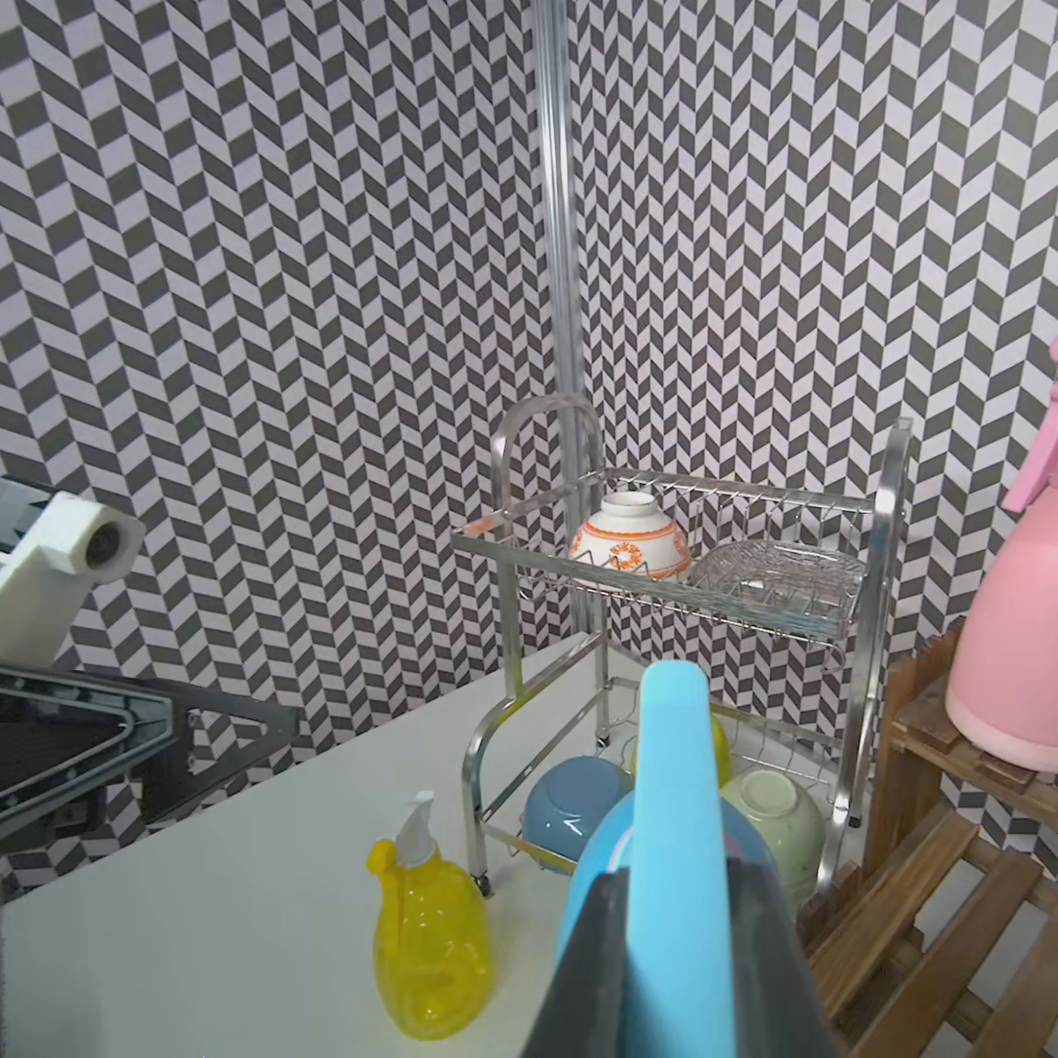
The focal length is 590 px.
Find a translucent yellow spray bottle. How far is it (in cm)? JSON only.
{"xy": [429, 935], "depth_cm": 43.5}
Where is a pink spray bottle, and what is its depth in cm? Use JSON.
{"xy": [1041, 674], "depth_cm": 29.3}
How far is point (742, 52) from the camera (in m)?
0.562
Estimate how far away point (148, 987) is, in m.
0.480
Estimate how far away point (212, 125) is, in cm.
56.1
